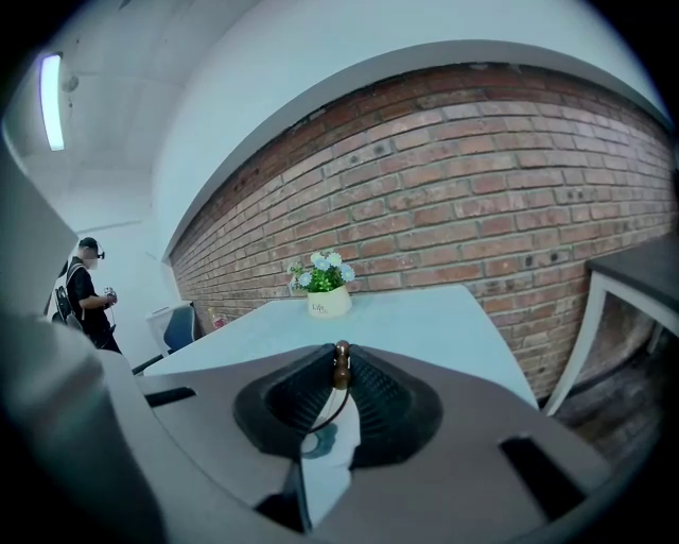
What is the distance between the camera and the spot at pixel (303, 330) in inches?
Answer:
15.3in
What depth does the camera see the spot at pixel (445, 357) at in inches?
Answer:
7.8in
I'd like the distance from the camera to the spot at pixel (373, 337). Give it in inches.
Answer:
11.9in
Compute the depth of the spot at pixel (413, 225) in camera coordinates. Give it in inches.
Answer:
16.9in
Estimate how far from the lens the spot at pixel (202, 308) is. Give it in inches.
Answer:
53.1in
